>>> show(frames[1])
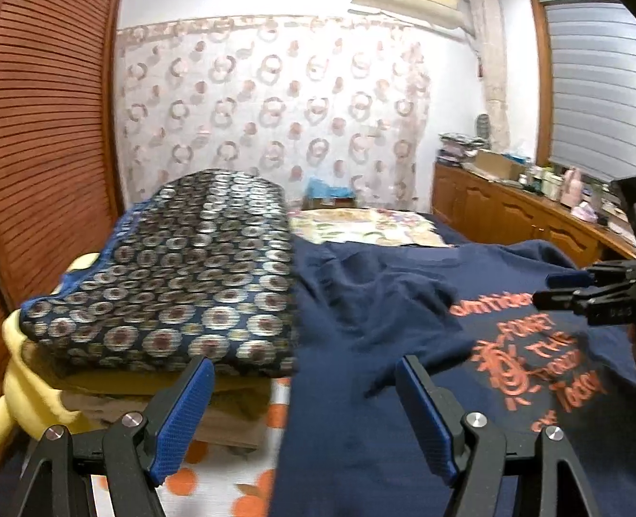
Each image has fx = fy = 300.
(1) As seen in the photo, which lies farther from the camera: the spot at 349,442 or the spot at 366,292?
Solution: the spot at 366,292
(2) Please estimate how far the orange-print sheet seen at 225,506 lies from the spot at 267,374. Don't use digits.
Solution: eight centimetres
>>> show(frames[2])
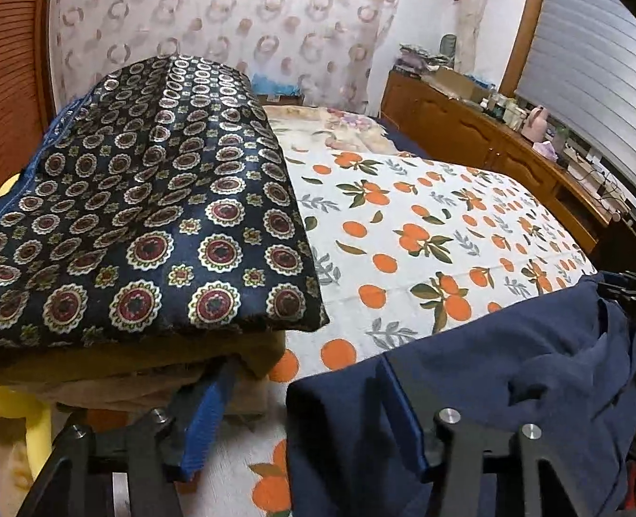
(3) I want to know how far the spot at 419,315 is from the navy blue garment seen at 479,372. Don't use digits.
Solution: six centimetres
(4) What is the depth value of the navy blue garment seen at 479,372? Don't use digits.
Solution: sixteen centimetres
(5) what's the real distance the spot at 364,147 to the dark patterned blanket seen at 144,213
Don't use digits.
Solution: one hundred twelve centimetres
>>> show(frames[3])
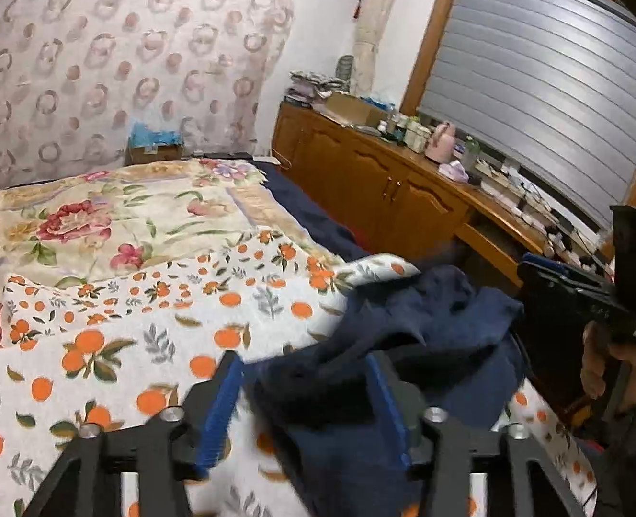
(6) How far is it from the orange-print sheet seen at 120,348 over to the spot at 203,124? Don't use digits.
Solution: one hundred eighty-seven centimetres
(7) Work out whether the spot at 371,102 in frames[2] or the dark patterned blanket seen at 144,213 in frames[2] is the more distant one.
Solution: the spot at 371,102 in frames[2]
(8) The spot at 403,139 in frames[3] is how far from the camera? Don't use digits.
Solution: one hundred sixty-eight centimetres
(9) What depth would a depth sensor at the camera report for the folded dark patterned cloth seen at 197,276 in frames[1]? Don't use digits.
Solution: nineteen centimetres
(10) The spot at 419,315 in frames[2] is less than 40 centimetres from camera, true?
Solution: yes
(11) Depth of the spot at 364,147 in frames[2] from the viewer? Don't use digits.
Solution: one hundred eleven centimetres
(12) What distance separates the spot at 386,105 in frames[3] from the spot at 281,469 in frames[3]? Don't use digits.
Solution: two hundred one centimetres
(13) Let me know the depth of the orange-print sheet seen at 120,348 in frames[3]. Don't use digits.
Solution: eighteen centimetres
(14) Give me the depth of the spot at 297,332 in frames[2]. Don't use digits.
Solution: sixteen centimetres
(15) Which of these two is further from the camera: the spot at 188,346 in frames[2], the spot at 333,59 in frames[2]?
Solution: the spot at 333,59 in frames[2]
